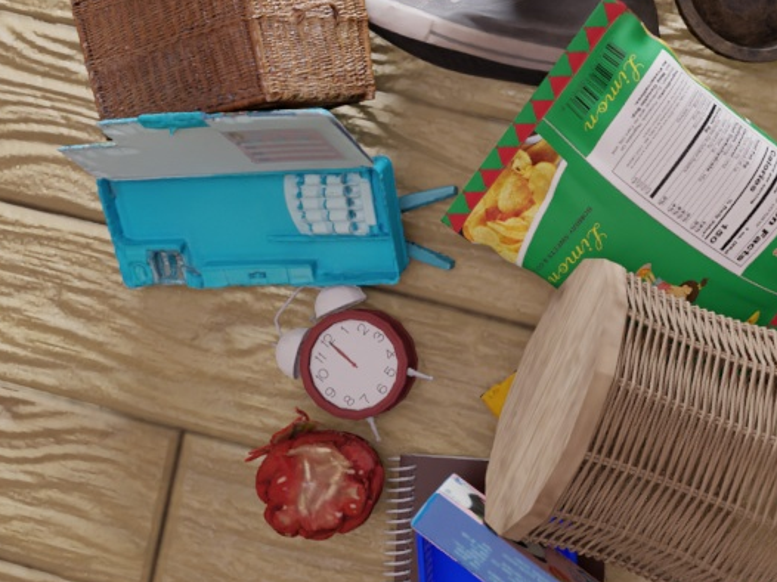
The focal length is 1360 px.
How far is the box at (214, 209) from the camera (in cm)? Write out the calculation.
Opposite edges: (101, 205), (398, 196)
Actual span ≈ 21.4 cm
Span in pixels = √((398 − 101)² + (205 − 196)²) = 297 px
Depth = focal length × actual span / span in pixels = 1360 × 21.4 / 297 = 98.0 cm
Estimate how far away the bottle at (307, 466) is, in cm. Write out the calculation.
Opposite edges: (245, 459), (381, 459)
Actual span ≈ 10.1 cm
Span in pixels = 381 − 245 = 136 px
Depth = focal length × actual span / span in pixels = 1360 × 10.1 / 136 = 101.0 cm
